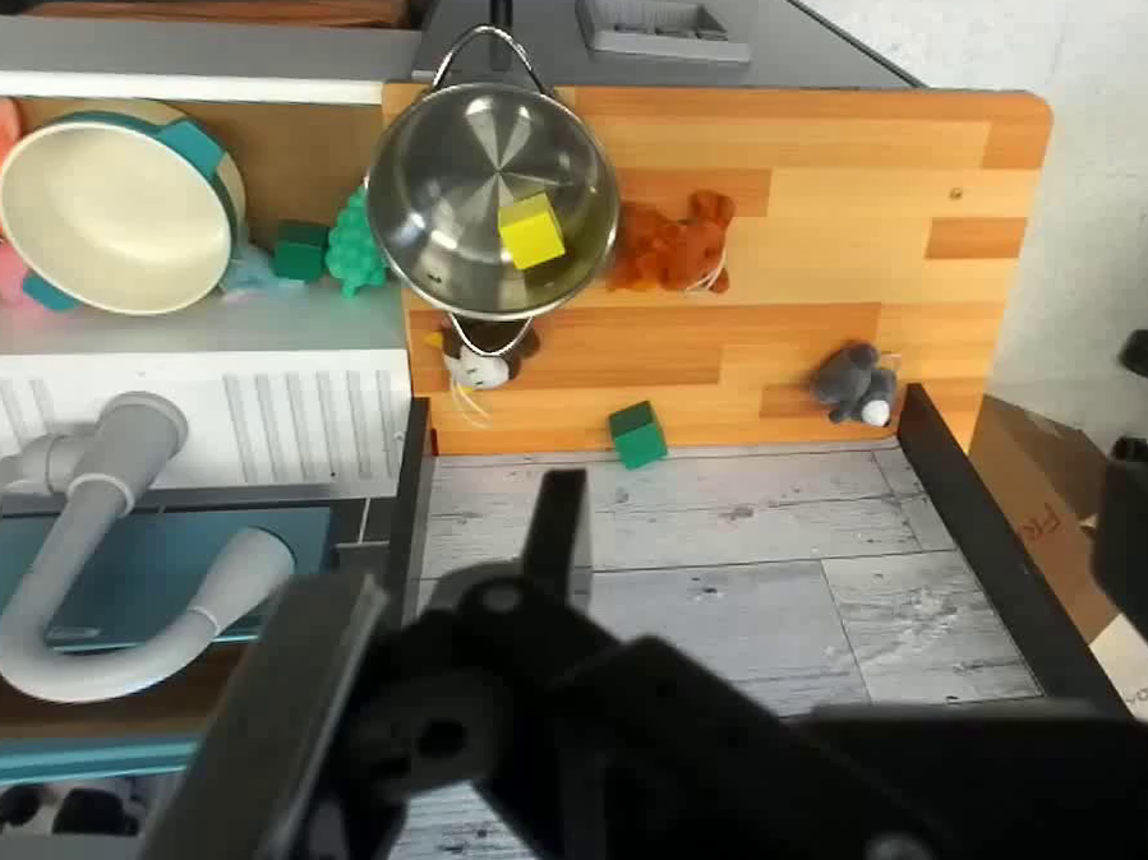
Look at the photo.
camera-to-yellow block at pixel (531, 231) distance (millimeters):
540
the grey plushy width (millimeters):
51
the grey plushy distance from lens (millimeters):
631
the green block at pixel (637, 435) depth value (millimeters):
638
